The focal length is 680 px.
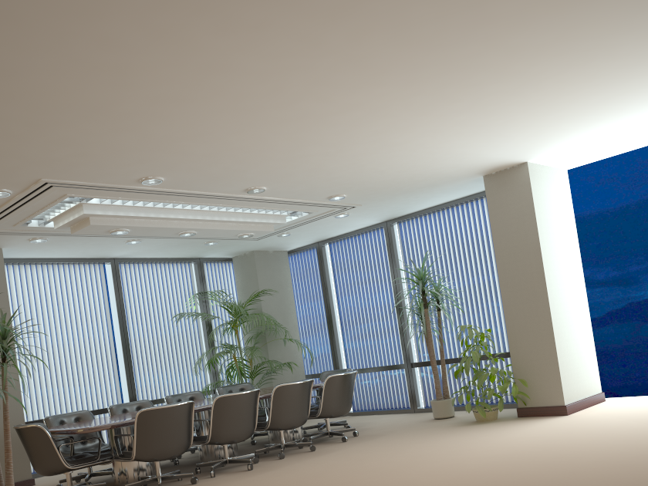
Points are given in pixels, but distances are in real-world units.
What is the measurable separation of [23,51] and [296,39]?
1.56 metres

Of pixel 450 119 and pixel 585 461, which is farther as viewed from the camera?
pixel 450 119

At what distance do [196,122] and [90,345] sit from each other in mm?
5776

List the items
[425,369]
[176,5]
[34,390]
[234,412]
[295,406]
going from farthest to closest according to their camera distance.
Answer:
[425,369] → [34,390] → [295,406] → [234,412] → [176,5]

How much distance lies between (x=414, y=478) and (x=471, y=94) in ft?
10.4

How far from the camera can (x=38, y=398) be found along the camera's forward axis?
9.27 metres

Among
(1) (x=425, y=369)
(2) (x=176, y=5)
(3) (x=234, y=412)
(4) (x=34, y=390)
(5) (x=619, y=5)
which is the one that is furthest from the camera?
(1) (x=425, y=369)

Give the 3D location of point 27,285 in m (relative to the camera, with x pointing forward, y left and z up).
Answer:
(9.60, 4.22, -0.59)

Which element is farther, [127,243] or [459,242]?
[459,242]

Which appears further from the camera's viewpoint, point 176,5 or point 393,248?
point 393,248

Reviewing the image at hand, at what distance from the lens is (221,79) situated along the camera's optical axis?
15.4 ft

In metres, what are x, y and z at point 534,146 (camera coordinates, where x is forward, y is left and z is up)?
(7.67, -2.29, 1.04)

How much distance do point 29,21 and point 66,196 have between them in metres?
3.39

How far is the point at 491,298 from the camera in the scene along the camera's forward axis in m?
9.72

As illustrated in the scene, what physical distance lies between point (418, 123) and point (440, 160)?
1460 mm

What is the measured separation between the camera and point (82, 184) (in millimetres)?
6484

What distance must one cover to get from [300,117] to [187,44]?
1633 millimetres

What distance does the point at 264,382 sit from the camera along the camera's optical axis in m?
11.5

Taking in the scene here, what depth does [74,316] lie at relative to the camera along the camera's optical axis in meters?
9.95

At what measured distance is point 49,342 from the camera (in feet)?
31.5

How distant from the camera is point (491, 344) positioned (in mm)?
9637

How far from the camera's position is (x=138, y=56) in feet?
13.8

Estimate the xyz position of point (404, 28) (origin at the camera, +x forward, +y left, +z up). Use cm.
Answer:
(440, -49, 130)
